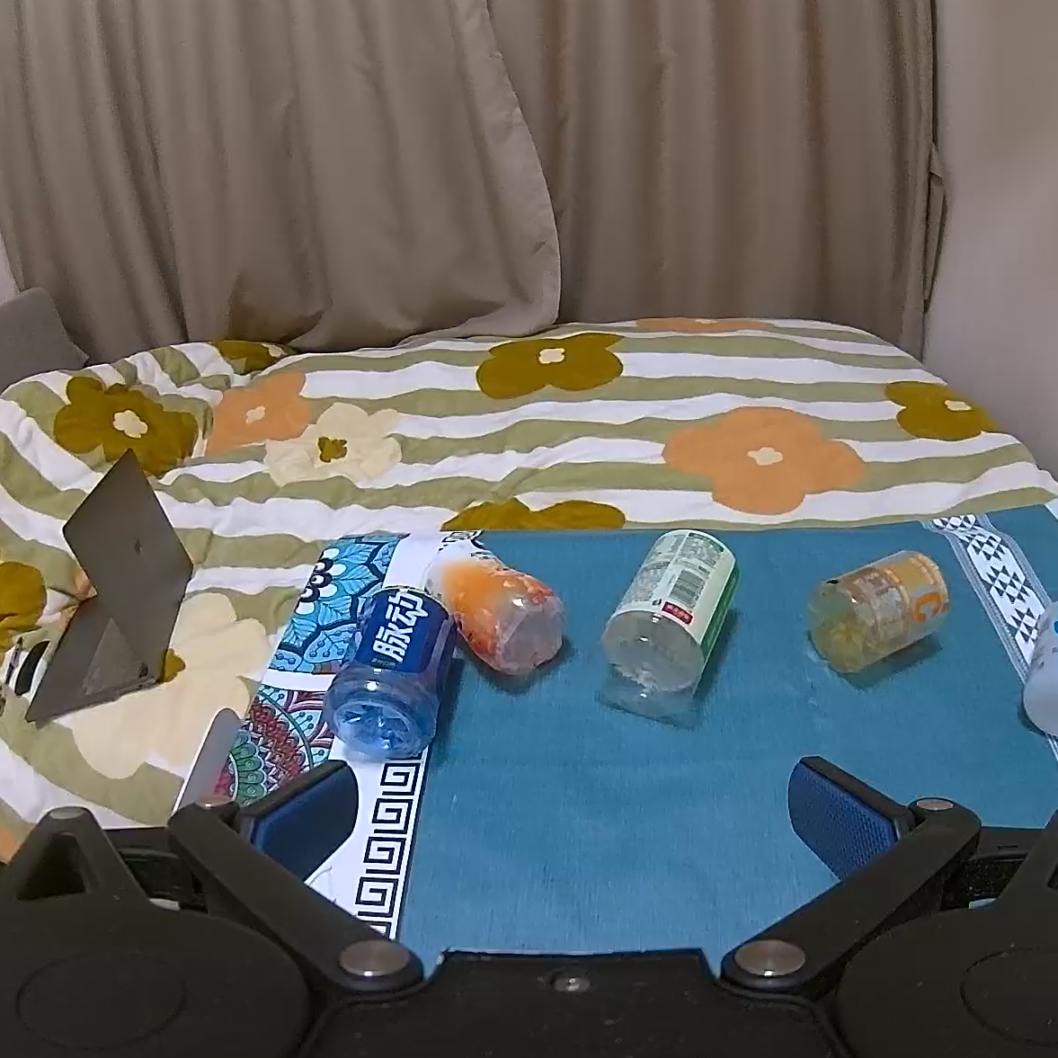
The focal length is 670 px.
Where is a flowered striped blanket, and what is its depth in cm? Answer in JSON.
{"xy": [643, 424], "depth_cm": 100.9}
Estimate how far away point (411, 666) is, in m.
0.359
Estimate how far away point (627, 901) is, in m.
0.310
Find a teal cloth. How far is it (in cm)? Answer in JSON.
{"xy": [573, 822], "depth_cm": 34.5}
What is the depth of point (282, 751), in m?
0.386
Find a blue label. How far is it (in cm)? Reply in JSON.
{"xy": [404, 623], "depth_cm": 37.9}
